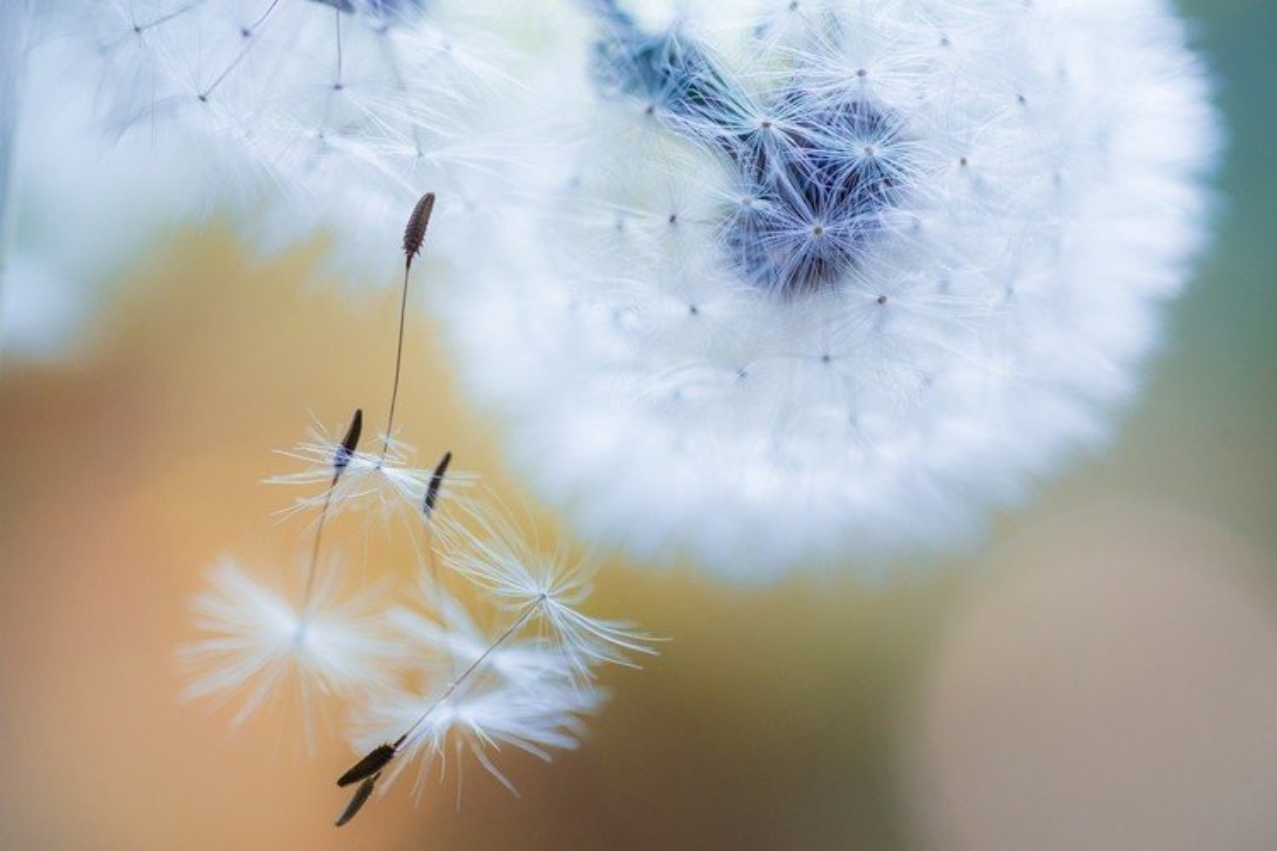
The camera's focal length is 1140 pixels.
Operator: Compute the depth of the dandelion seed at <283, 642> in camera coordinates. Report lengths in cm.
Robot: 5.7 cm from the camera.
